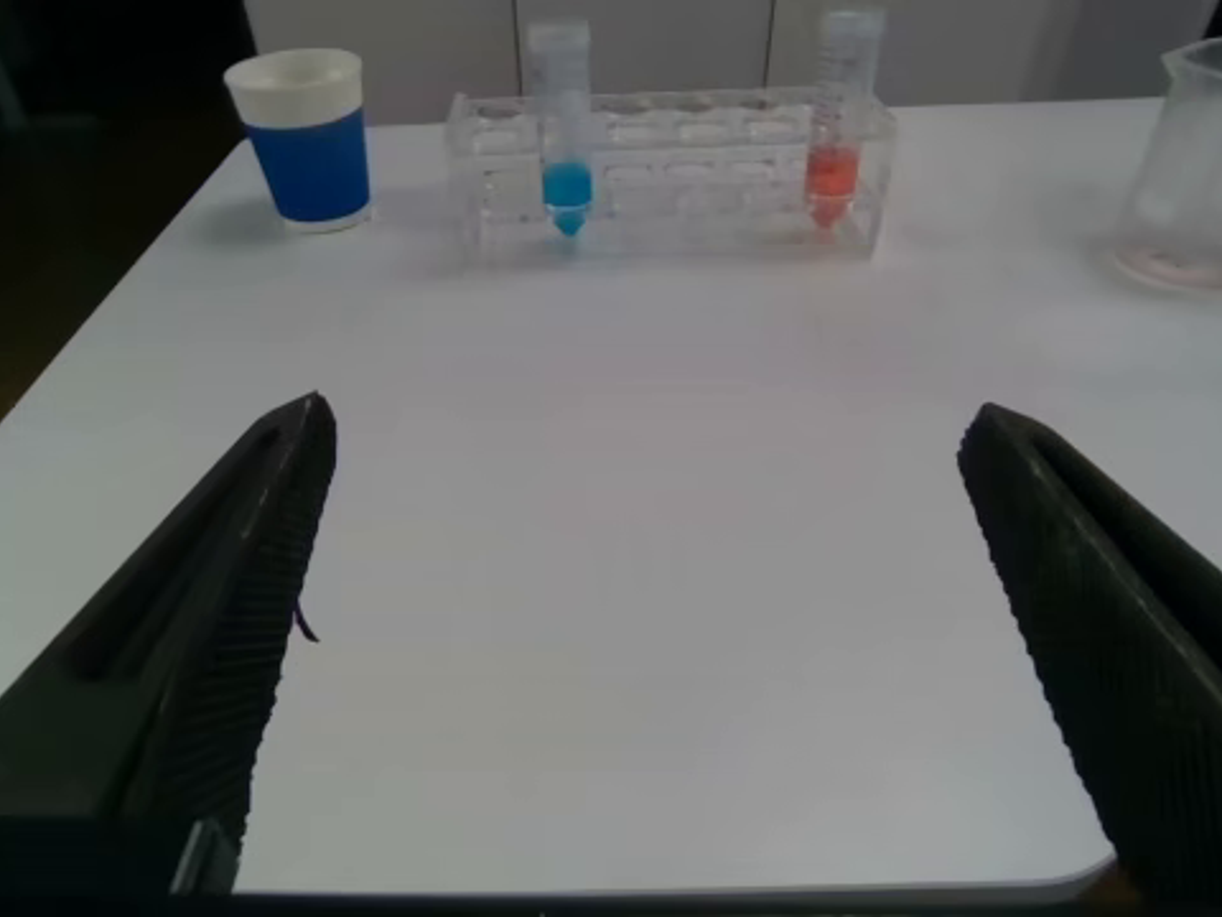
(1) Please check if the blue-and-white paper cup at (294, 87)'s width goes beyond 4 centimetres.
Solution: yes
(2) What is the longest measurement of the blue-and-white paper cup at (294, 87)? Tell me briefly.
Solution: A ruler laid along the blue-and-white paper cup at (294, 87) would read about 10.6 centimetres.
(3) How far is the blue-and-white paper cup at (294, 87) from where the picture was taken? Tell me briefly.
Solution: The distance between the lens and the blue-and-white paper cup at (294, 87) is 44.8 centimetres.
